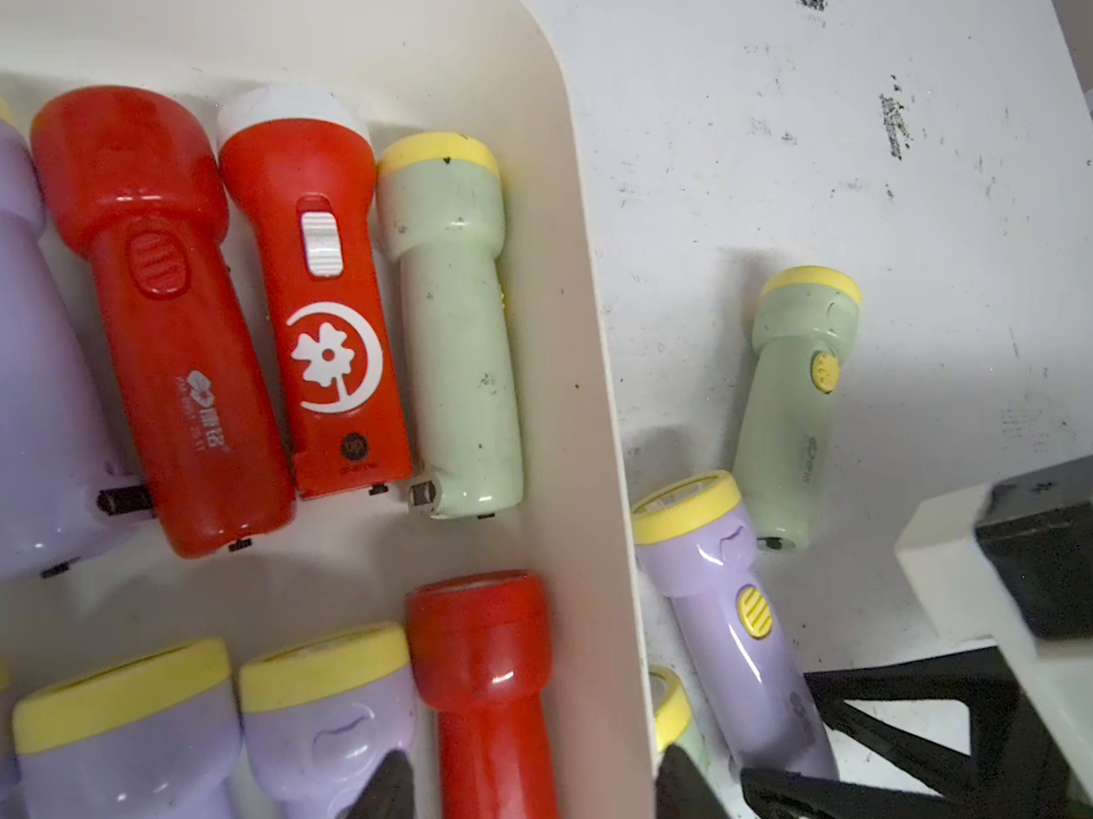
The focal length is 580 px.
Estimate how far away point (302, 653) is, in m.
0.15
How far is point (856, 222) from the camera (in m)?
0.35
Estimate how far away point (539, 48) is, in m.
0.18
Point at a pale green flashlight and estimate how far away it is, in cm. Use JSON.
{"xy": [809, 297], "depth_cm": 26.3}
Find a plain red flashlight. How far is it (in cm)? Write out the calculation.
Pixel: (127, 164)
Opposite edges: (100, 87), (249, 536)
Apparent size = √((249 − 100)² + (536 − 87)²) = 473 px
Physical size ≈ 12.1 cm
Distance from the camera = focal length × physical size ÷ apparent size = 580 × 12.1 ÷ 473 = 14.8 cm
